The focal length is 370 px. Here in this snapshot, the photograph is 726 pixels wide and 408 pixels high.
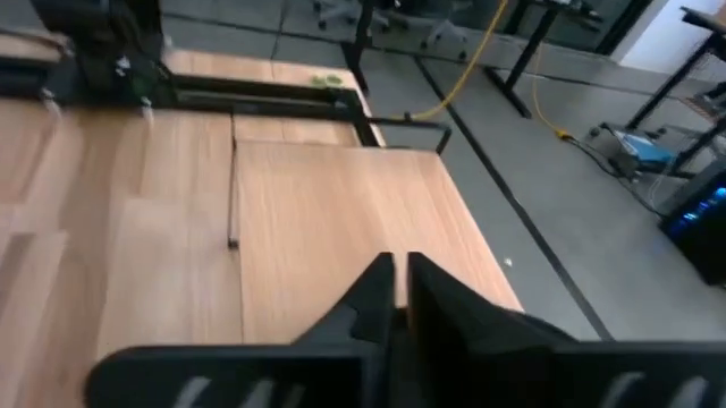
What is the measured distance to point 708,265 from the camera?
2085 mm

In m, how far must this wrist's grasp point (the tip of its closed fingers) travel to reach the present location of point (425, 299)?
0.028

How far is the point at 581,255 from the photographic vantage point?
6.439 feet

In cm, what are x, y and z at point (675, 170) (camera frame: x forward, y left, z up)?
(270.1, -226.9, 25.3)

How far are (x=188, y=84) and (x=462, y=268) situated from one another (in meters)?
0.507

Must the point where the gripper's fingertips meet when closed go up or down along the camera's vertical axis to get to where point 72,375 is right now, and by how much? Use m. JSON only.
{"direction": "down", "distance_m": 0.117}

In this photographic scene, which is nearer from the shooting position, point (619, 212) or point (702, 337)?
point (702, 337)

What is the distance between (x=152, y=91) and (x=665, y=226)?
9.433 feet

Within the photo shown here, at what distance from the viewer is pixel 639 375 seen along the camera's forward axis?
35mm

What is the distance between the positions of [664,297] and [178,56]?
7.842ft

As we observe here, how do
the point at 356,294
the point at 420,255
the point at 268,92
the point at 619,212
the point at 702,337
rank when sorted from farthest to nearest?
the point at 619,212 > the point at 702,337 > the point at 268,92 > the point at 420,255 > the point at 356,294

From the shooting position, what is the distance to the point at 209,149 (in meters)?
0.498

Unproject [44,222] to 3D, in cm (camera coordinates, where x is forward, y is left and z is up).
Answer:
(36.4, 32.8, -1.8)

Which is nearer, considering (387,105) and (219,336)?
(219,336)

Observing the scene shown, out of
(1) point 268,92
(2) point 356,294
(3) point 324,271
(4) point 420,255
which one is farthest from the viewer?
(1) point 268,92

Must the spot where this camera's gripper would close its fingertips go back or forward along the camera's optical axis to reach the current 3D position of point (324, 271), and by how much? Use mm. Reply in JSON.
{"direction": "forward", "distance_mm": 136}

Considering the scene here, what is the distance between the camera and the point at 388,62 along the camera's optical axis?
9.620ft

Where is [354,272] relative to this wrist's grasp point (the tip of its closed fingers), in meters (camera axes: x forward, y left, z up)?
(0.141, 0.022, -0.028)

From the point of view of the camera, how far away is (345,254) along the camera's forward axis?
0.259m

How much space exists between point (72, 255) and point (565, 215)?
2327mm

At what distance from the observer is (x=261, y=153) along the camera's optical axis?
307 millimetres

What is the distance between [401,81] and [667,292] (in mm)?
2132

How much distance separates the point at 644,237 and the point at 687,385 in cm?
276.5

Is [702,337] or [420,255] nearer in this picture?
[420,255]

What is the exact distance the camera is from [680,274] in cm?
207.6

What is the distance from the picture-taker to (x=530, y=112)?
2970 millimetres

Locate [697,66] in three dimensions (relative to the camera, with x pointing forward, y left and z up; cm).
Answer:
(270.3, -242.8, 103.1)
